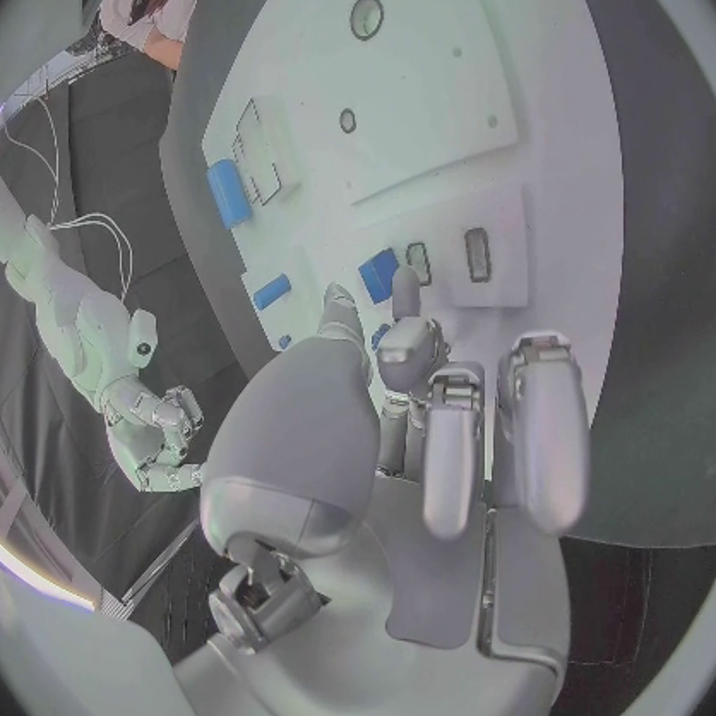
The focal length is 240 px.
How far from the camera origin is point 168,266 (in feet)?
2.773

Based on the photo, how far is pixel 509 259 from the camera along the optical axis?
0.099m

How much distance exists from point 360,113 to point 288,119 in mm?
77

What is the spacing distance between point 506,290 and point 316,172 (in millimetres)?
147

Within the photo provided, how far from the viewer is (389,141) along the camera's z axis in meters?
0.105

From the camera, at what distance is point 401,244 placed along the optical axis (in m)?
0.136

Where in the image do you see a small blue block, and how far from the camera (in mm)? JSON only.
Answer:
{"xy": [377, 276], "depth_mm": 135}

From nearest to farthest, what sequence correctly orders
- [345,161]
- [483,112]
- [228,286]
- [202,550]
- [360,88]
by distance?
[483,112] < [360,88] < [345,161] < [228,286] < [202,550]

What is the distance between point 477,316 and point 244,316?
0.427 m

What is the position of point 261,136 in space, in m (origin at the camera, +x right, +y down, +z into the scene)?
(-0.079, -0.141, 0.143)

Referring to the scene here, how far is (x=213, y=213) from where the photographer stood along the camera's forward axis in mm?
312

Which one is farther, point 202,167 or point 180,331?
point 180,331

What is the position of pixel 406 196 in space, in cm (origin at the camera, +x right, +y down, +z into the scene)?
(2.9, -7.7, 12.2)

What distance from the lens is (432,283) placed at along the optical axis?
0.444 feet

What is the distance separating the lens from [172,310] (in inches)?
34.69

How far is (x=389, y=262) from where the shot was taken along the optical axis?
0.140 meters

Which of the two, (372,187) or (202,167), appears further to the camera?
(202,167)

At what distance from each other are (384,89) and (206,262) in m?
0.511
